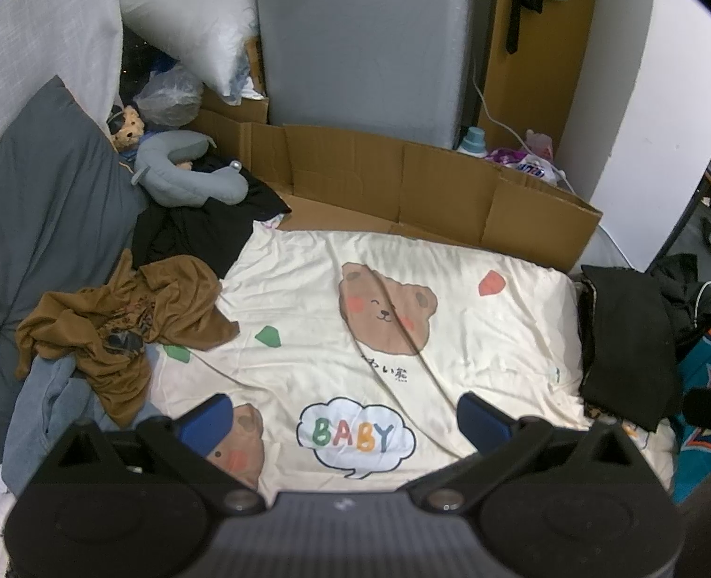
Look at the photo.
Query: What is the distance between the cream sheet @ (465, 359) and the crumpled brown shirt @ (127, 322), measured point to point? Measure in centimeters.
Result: 58.6cm
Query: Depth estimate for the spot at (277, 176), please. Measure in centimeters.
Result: 84.4cm
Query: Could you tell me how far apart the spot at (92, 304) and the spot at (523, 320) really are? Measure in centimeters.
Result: 77.2cm
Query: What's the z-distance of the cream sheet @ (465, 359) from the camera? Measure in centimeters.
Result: 56.2cm
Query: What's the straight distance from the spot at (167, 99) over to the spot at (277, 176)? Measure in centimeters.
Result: 34.7cm
